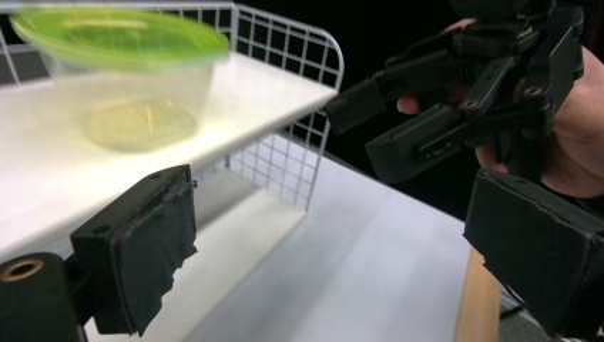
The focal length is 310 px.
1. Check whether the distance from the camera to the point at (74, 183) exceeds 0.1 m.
Yes.
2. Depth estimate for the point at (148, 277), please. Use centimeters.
~6.9 cm.
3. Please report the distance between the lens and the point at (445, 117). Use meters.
~0.138 m.
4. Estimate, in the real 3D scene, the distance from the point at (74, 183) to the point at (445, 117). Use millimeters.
~186 mm.
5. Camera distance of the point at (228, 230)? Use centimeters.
~39.4 cm.
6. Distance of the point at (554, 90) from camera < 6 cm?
No.
